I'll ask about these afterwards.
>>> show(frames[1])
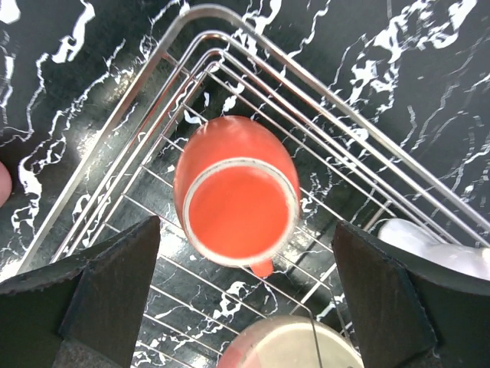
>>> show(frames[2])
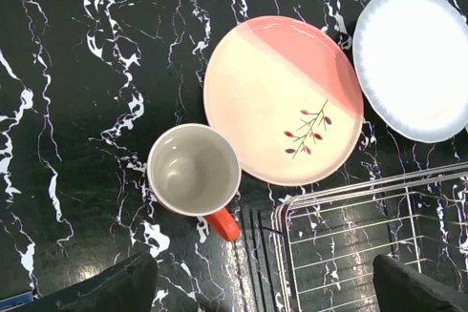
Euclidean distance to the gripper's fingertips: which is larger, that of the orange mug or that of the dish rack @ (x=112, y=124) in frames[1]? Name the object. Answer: The dish rack.
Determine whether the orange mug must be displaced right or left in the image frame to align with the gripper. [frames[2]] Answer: Right.
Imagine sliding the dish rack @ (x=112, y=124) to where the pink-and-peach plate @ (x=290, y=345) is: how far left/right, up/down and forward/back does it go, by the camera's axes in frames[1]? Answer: 15.0 cm to the right, 18.7 cm down, 0.1 cm back.
